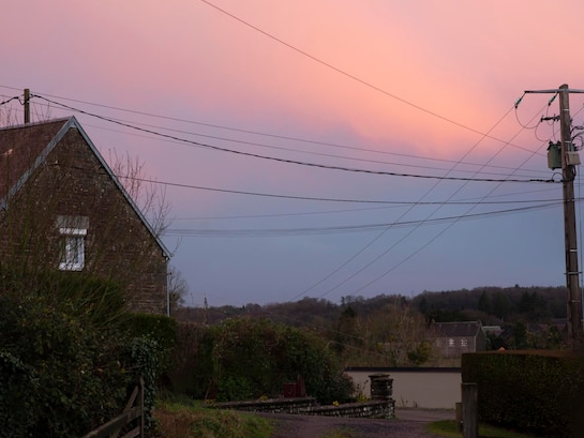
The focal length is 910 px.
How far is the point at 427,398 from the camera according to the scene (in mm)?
35963

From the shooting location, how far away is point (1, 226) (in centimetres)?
1636

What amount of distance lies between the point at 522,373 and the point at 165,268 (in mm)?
15024

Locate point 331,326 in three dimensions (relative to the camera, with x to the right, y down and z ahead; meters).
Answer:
(2.43, 6.58, 55.71)

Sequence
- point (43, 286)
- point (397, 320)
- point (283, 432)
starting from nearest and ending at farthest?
point (43, 286) < point (283, 432) < point (397, 320)

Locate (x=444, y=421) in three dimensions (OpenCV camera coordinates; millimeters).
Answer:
(4003, 5329, 23917)

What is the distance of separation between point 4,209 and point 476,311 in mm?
56116

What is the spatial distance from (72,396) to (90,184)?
40.5 ft

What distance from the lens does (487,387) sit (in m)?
21.2

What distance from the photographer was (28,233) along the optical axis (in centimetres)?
1607

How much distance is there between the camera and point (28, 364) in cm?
1216

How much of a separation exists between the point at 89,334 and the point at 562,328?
28.9 meters

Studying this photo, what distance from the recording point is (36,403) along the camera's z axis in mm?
12149

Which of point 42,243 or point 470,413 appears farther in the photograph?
point 42,243

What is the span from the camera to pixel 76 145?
91.5 feet

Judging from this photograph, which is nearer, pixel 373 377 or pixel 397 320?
pixel 373 377

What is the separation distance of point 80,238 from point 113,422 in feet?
18.0

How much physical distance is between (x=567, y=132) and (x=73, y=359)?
17587 mm

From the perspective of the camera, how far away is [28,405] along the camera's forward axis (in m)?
12.0

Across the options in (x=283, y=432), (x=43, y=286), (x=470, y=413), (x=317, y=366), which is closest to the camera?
(x=470, y=413)

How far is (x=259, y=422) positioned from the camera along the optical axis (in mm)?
19220

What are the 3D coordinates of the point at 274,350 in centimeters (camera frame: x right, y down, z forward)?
(-56, 429, 2952)

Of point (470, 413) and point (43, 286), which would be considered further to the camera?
point (43, 286)
